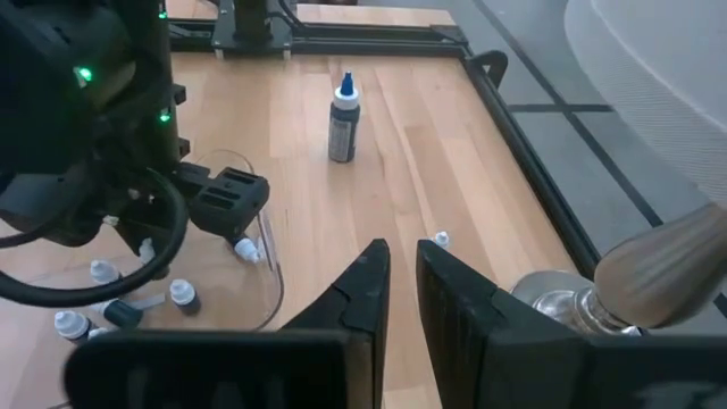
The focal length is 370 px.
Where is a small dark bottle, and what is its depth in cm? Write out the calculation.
Location: (185, 297)
Edge pixels: (173, 280), (196, 314)
Size in pixels = sqrt((196 - 173)**2 + (314 - 280)**2) = 41 px
Physical size ~ 3.6 cm
Distance from the camera = focal length * physical size / size in pixels = 370 * 3.6 / 41 = 32.5 cm
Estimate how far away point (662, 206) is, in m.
1.709
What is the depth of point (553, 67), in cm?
242.5
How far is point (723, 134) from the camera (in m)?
0.090
